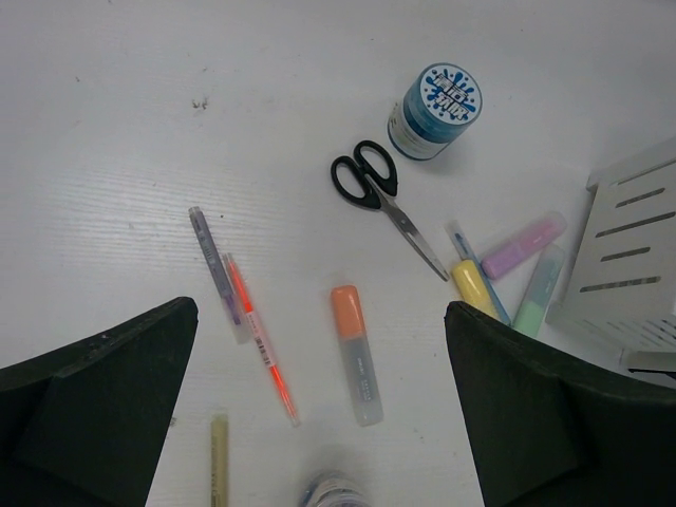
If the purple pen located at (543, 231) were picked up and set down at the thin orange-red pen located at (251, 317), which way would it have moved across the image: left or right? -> left
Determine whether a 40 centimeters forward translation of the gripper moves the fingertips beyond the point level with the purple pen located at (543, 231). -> yes
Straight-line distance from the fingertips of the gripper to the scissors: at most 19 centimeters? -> no
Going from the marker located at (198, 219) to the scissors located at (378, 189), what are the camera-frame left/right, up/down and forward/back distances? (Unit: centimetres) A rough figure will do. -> 16 centimeters right, 3 centimeters up, 5 centimeters forward
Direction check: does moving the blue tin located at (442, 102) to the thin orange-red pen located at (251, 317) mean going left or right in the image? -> left
